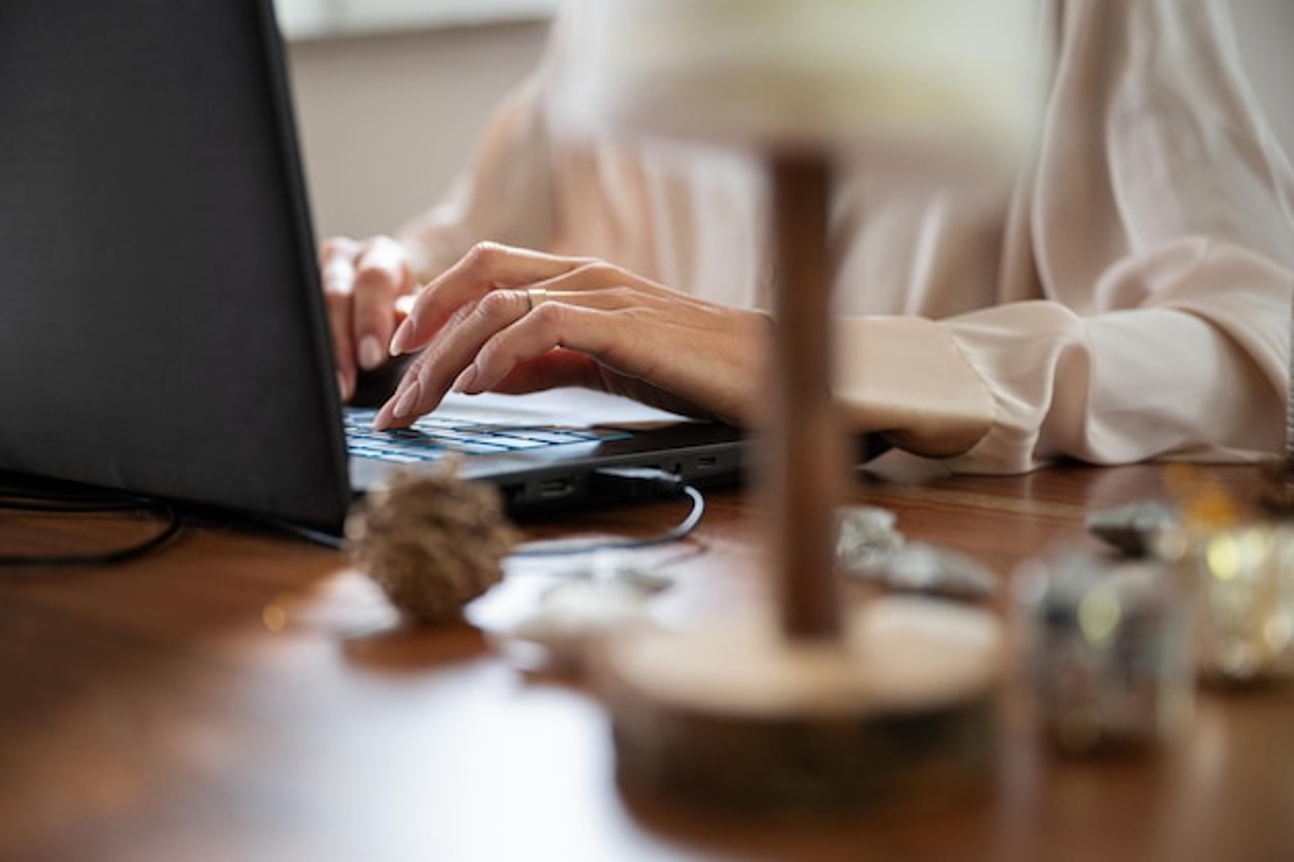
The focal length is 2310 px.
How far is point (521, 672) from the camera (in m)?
0.857
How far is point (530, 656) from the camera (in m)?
0.870
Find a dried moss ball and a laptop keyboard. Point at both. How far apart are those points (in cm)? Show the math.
Dried moss ball: pixel (430, 542), depth: about 89.1 cm
Laptop keyboard: pixel (457, 437), depth: about 121.1 cm
Difference across the image: about 4.3 cm
Depth difference = 121.1 - 89.1 = 32.0 cm
Straight-line distance = sqrt(difference across the image^2 + depth difference^2) = sqrt(4.3^2 + 32.0^2) = 32.3 cm
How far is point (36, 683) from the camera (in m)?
0.866
